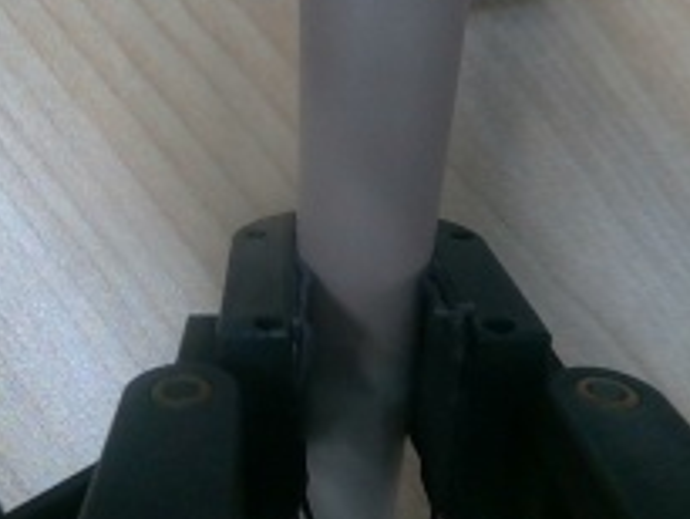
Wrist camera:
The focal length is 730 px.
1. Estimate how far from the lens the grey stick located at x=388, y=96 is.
7.0 cm
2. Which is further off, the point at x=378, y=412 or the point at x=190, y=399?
The point at x=378, y=412
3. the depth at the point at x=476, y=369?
7.7 cm
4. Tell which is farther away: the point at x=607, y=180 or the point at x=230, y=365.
The point at x=607, y=180
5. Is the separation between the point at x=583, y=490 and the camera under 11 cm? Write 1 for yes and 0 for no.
1
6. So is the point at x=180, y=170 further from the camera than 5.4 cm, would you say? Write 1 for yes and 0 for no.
1
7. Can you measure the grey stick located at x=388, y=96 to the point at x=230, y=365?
3.2 cm
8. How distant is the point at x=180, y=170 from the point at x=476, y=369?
7.0 cm
